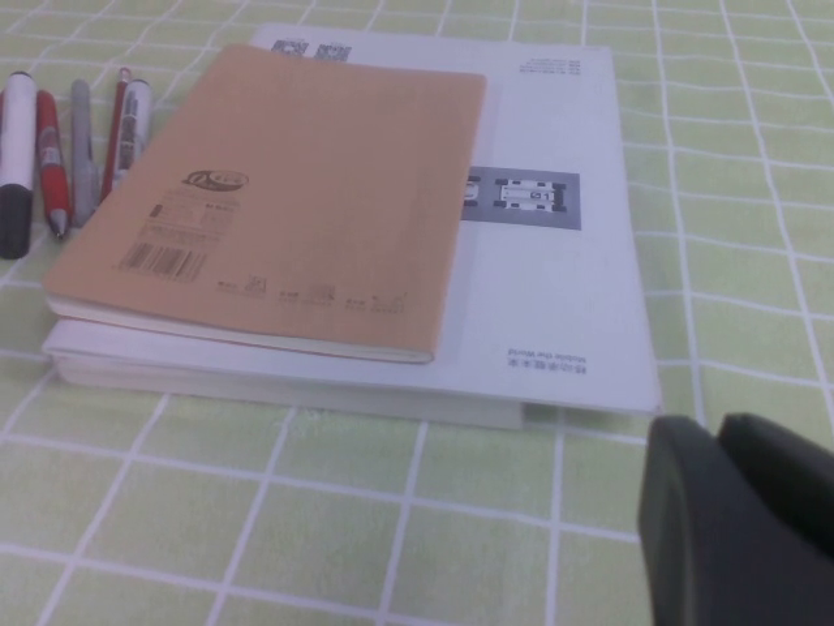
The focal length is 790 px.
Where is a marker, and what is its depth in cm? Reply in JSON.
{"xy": [21, 91], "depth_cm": 41.7}
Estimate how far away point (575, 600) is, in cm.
23.1
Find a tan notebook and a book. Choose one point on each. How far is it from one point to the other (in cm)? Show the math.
Tan notebook: pixel (288, 214), depth ≈ 32.2 cm
Book: pixel (545, 322), depth ≈ 28.9 cm
Offset in the image plane ≈ 10.9 cm
Depth offset = 32.2 - 28.9 = 3.3 cm
Distance = sqrt(offset in the image plane^2 + depth offset^2) = sqrt(10.9^2 + 3.3^2) = 11.4 cm
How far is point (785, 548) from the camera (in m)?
0.073
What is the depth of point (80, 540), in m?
0.246
